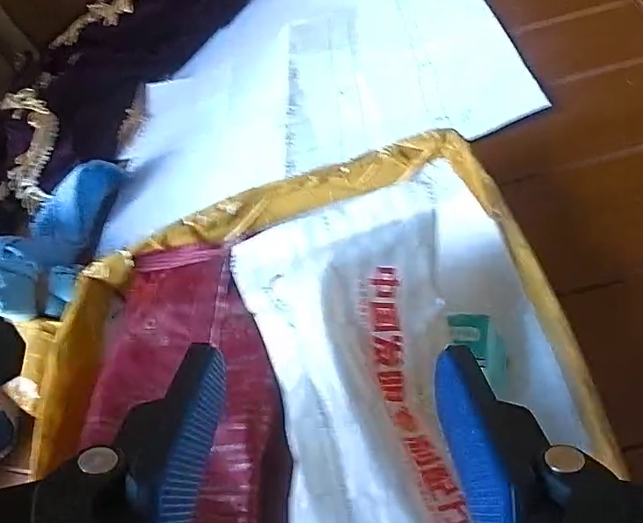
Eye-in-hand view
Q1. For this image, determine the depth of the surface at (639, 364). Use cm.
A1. 16.1 centimeters.

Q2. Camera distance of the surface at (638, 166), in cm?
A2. 20.6 centimeters.

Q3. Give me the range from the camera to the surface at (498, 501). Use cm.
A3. 7.5 centimeters.

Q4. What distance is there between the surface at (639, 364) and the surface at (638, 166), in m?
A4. 0.094 meters.

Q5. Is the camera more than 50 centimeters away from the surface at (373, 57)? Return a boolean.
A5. False

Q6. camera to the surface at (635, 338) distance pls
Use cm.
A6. 16.6 centimeters.

